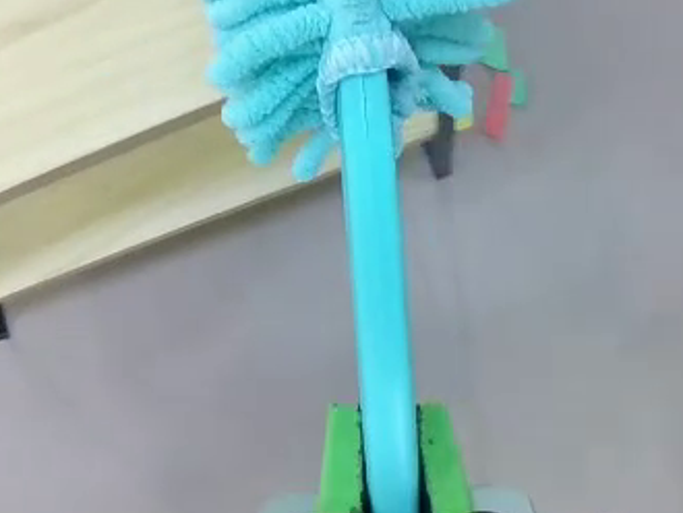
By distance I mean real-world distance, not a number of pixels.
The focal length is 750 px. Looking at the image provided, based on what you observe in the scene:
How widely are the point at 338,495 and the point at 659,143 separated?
20.35 inches

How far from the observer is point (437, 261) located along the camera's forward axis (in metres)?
0.567

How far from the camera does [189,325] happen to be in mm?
586

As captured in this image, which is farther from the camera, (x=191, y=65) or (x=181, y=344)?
(x=181, y=344)

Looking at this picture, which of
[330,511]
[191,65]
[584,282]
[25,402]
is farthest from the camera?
[25,402]

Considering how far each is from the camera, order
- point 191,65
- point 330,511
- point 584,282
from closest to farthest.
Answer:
point 330,511
point 191,65
point 584,282

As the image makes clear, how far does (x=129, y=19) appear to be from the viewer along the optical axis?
0.790ft

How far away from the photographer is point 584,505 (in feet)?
1.800

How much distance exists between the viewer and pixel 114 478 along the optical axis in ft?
1.935

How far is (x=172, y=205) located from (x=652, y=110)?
0.379 m

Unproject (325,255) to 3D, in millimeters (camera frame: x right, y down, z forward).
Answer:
(-12, -1, 576)

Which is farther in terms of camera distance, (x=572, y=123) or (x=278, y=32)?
(x=572, y=123)

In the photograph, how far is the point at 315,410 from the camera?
57.4cm

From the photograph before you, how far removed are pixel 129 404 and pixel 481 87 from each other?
0.381m

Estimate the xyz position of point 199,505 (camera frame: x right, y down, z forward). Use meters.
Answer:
(-0.116, 0.204, 0.582)

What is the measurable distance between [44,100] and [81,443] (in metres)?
0.427

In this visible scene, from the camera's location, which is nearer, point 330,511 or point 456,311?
point 330,511

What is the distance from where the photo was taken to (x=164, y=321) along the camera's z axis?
58.9 centimetres

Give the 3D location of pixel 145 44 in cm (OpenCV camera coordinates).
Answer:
(-6.6, -7.1, 24.0)

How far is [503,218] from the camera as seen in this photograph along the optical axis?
0.563m

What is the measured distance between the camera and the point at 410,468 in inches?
4.83

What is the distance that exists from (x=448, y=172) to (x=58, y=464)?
40.7 cm

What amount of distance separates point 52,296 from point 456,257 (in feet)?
1.101
